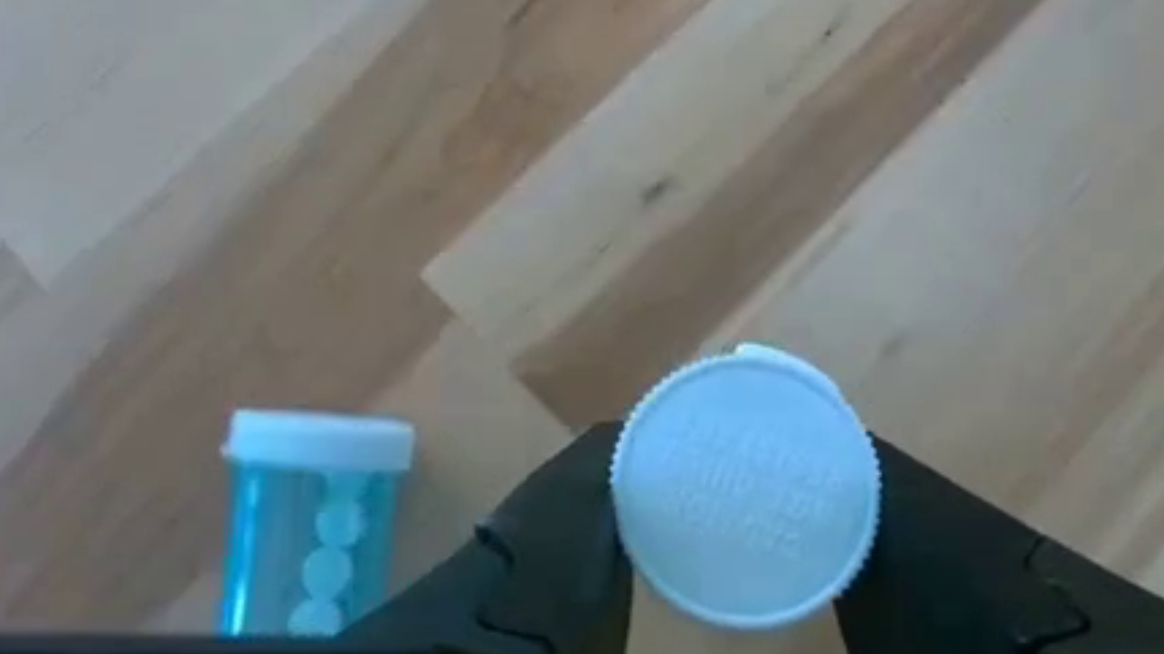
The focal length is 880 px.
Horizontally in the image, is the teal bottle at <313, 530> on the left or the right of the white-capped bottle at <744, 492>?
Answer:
left
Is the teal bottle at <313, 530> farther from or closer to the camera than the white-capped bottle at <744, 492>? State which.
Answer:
farther
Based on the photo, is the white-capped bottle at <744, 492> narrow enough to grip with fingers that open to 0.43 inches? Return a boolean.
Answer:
false
